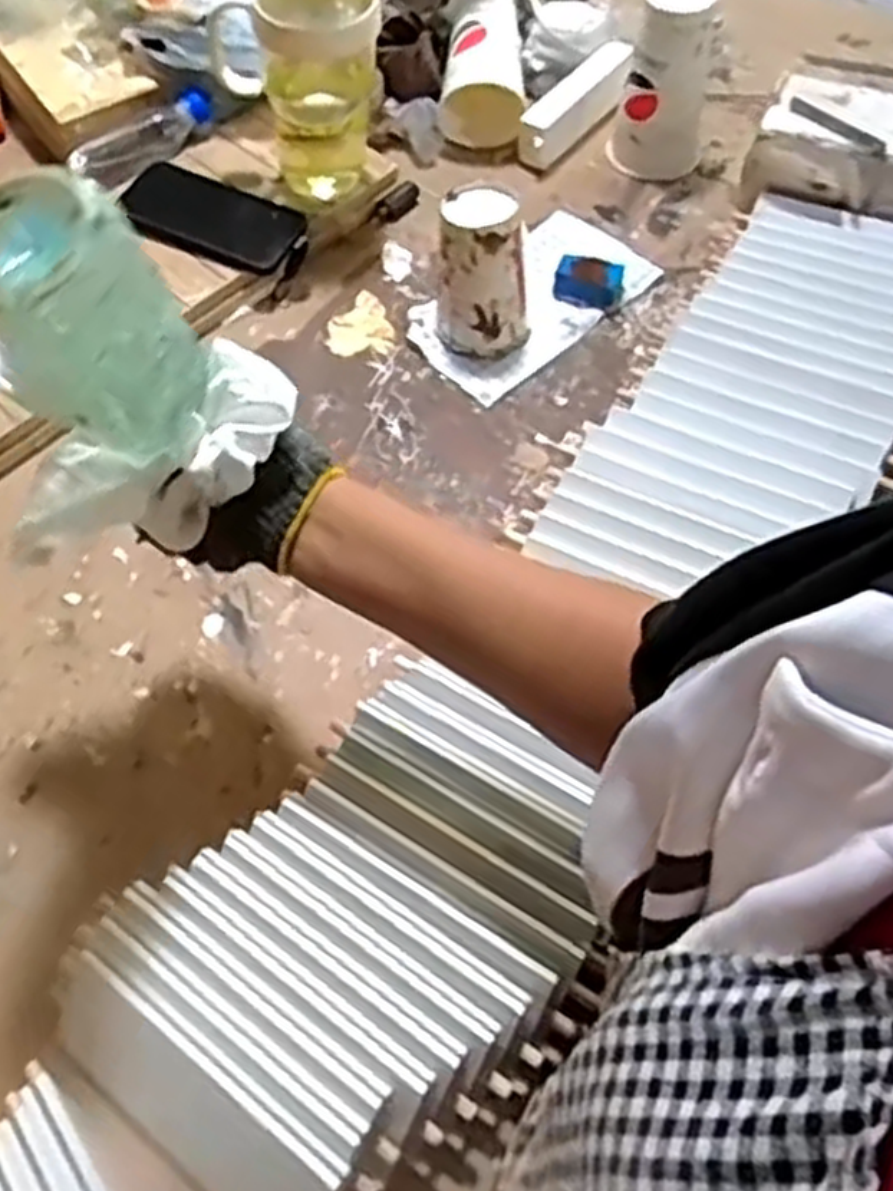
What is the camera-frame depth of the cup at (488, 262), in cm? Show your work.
Opposite edges: (483, 184), (482, 360)
Actual span across the view ≈ 14.5 cm
Span in pixels = √((483 - 482)² + (360 - 184)²) = 176 px
Focal length ≈ 1100 px
Distance from the camera = focal length × actual span / span in pixels = 1100 × 14.5 / 176 = 90.6 cm
